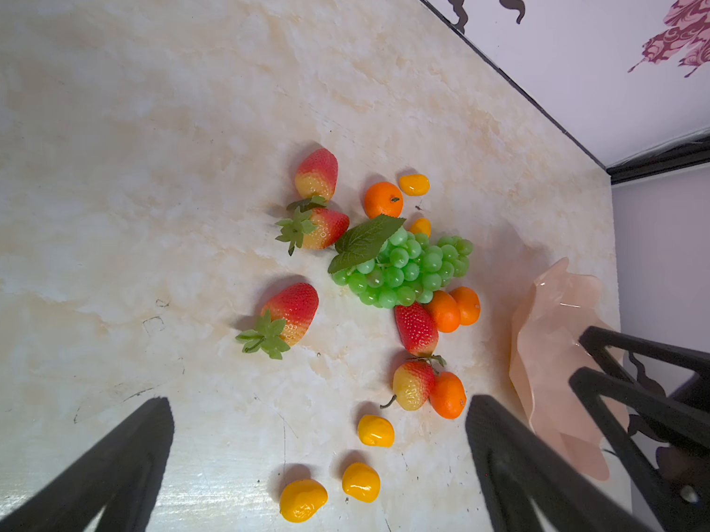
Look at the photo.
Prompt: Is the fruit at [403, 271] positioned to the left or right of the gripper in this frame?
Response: Right, that's it.

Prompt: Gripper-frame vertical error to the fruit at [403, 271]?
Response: It's 80 mm down in the gripper's frame.

